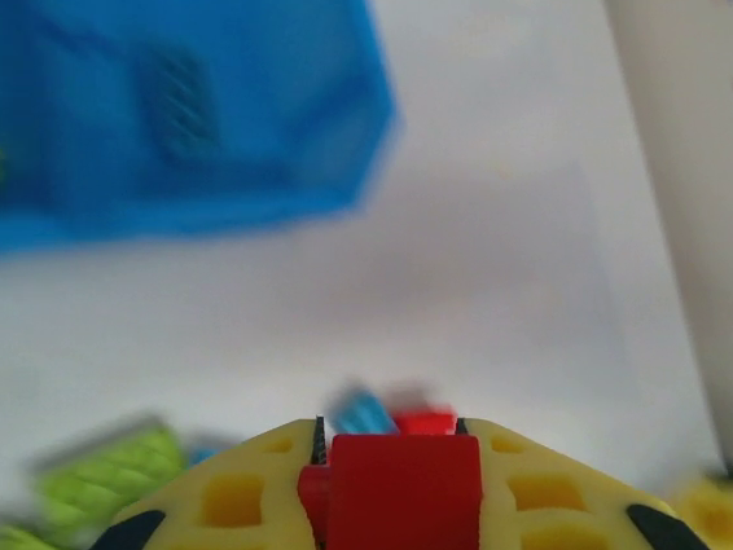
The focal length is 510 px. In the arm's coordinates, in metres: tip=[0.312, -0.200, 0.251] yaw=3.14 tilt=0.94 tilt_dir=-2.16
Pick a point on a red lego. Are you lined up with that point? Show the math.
Red lego: pixel (402, 497)
Where the gripper would land if it went straight down: (133, 428)
Offset right in the picture ≈ -0.018 m (as if seen from straight overhead; perspective puts the point's pixel right of the landing spot)
Offset up in the picture ≈ -0.003 m
Picture right, in the arm's axes = (cos(yaw), sin(yaw)) = (cos(3.14), sin(3.14)) = (-1.000, 0.002)
Picture up, in the arm's axes = (-sin(yaw), cos(yaw)) = (-0.002, -1.000)
Move = offset right × picture right + offset up × picture up = -0.018 × (-1.000, 0.002) + (-0.003) × (-0.002, -1.000) = (0.018, 0.003) m
Goal = tip + move = (0.312, -0.200) + (0.018, 0.003) = (0.330, -0.197) m
Length of the move = √(0.018² + 0.003²) = 0.018 m
Lined up (within 0.02 m)? 0.018 < 0.02, so yes
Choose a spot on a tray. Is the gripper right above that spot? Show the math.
Tray: pixel (167, 211)
Where the gripper would land if it went straight down: (133, 428)
Offset right in the picture ≈ -0.008 m (as if seen from straight overhead; perspective puts the point's pixel right of the landing spot)
Offset up in the picture ≈ 0.105 m
Picture right, in the arm's axes = (cos(yaw), sin(yaw)) = (cos(3.14), sin(3.14)) = (-1.000, 0.002)
Picture up, in the arm's axes = (-sin(yaw), cos(yaw)) = (-0.002, -1.000)
Move = offset right × picture right + offset up × picture up = -0.008 × (-1.000, 0.002) + 0.105 × (-0.002, -1.000) = (0.008, -0.105) m
Goal = tip + move = (0.312, -0.200) + (0.008, -0.105) = (0.320, -0.305) m
Length of the move = √(0.008² + (-0.105)²) = 0.105 m
Lined up (within 0.02 m)? 0.105 ≥ 0.02, so no
